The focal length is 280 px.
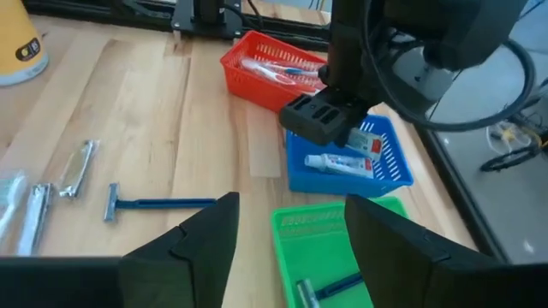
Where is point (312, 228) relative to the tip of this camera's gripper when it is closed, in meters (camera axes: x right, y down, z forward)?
(0.035, 0.063, 0.199)

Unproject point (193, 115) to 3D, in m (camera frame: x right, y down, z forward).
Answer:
(-0.112, -0.057, 0.395)

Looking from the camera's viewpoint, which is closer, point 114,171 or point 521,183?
point 114,171

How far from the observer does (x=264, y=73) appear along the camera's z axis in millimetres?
416

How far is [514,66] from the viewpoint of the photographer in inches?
106.37

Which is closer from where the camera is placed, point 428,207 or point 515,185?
point 428,207

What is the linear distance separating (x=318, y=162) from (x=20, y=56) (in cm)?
41.1

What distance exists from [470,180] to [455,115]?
0.60 m

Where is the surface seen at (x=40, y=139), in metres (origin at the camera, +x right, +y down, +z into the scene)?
(-0.275, -0.019, 0.326)

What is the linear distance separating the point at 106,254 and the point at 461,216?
440mm

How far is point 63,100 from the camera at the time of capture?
367 millimetres

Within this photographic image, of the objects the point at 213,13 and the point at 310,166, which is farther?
the point at 213,13

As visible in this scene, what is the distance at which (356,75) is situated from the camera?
0.25 metres

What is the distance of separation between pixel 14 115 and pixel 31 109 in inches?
0.72

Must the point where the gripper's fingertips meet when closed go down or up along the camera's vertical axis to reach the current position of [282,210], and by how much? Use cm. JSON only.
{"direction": "down", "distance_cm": 3.4}

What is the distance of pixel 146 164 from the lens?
0.34 metres

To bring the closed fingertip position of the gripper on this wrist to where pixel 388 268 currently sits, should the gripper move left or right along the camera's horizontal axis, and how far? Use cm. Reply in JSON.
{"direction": "right", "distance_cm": 2.1}

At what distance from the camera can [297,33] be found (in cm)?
57.8

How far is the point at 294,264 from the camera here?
0.971ft

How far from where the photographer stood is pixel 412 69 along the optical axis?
233 millimetres

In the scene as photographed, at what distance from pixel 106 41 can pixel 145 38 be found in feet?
0.20

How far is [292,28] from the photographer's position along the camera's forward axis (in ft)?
1.90

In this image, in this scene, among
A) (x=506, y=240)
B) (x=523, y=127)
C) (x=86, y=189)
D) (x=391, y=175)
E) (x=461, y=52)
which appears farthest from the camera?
(x=523, y=127)

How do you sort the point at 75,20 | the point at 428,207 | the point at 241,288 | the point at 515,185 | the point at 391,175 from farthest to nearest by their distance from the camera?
1. the point at 515,185
2. the point at 75,20
3. the point at 428,207
4. the point at 391,175
5. the point at 241,288

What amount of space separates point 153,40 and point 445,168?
52.3cm

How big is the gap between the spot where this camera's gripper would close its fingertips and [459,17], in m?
0.15

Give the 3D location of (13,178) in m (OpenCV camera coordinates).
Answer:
(-0.270, 0.024, 0.287)
